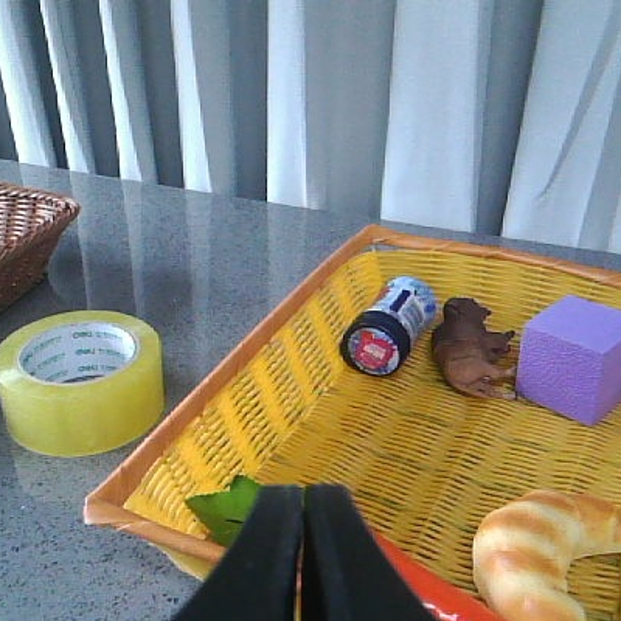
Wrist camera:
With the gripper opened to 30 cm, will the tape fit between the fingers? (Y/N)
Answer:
Y
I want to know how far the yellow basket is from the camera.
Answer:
51.5 cm
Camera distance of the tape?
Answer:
50.8 cm
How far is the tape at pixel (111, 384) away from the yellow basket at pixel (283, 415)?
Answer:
11.6 cm
